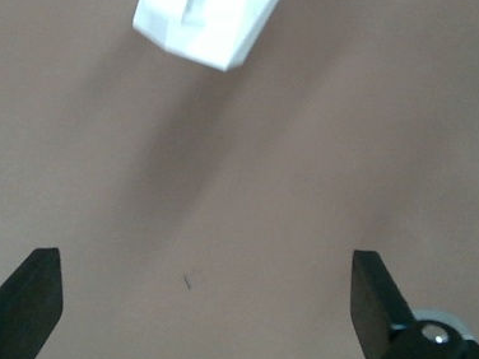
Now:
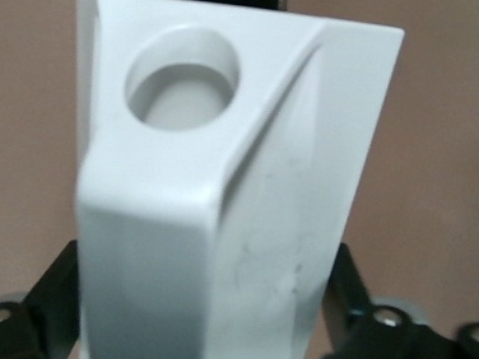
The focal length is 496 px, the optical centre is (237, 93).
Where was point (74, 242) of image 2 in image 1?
on the gripper
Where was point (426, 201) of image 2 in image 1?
[410, 218]
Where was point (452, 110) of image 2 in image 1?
[455, 146]
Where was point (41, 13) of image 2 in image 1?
out of view
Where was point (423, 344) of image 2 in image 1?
on the gripper
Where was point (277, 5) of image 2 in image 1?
moved
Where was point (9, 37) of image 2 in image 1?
out of view
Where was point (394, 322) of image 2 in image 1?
on the gripper
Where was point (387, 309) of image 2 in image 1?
on the gripper
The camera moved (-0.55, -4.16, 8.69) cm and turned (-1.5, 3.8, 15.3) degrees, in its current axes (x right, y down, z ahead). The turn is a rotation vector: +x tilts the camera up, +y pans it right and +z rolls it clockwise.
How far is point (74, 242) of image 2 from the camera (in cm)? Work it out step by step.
Same point in image 1: it moves with the camera, so can't triangulate
Depth by eye ≈ 15.1 cm
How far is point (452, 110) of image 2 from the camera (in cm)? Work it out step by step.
Same point in image 1: (455, 146)
Lens distortion: small
Corrected for the turn = (455, 146) rotated by (1.5, -3.8, -15.3) degrees = (421, 78)
Disparity in y = 78 - 110 = -32 px
Pixels from centre = 78 - 93 = -15 px
Depth = (focal length * move down - pixels from centre * move ahead) / disparity = (496 * (-4.16) - (-15) * 8.69) / (-32) = (-2063.36 - (-130.35)) / (-32) = -1933.01 / (-32) = 60.4 cm
